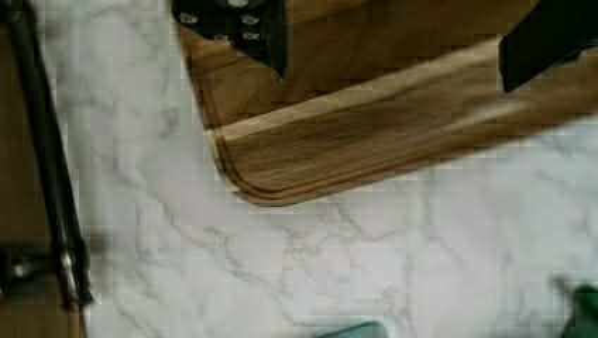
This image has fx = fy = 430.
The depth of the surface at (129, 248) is 16.5 inches.
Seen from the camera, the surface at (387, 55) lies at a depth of 15.7 inches.
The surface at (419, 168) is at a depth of 15.5 inches.
